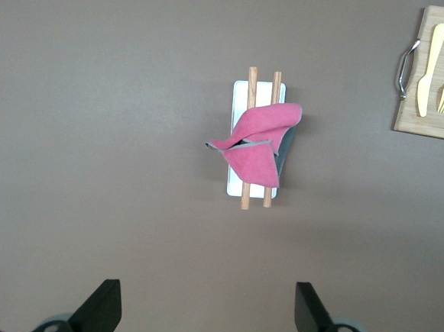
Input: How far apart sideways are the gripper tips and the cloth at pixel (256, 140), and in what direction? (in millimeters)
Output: 58 millimeters right
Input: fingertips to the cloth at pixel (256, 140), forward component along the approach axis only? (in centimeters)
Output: 35.0 centimeters
